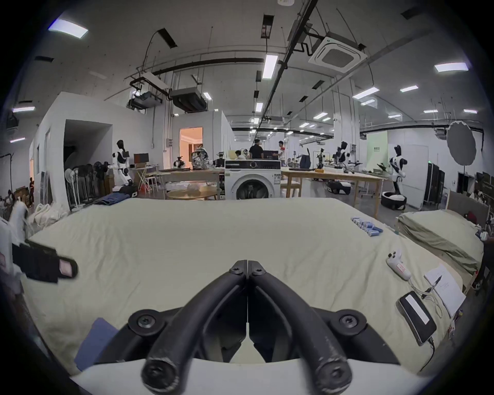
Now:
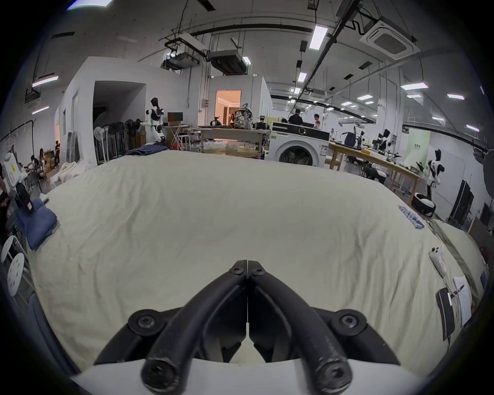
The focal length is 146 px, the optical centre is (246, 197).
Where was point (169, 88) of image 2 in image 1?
[135, 129]
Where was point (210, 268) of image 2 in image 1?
[151, 303]
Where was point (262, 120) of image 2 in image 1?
[221, 156]
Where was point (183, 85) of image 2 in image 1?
[147, 125]
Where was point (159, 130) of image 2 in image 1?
[126, 173]
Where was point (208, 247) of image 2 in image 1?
[151, 288]
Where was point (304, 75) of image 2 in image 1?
[261, 104]
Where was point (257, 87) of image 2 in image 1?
[217, 122]
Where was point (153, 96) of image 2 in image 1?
[119, 137]
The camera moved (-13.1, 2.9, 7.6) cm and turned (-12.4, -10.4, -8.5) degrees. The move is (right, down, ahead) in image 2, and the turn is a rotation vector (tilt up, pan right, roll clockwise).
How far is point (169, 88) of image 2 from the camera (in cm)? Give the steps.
Same point in image 1: (135, 129)
Lens distortion: too large to triangulate
Depth by eye: about 403.3 cm
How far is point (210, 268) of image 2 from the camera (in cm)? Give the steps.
Same point in image 1: (151, 303)
Lens distortion: too large to triangulate
Depth by eye: about 22.3 cm
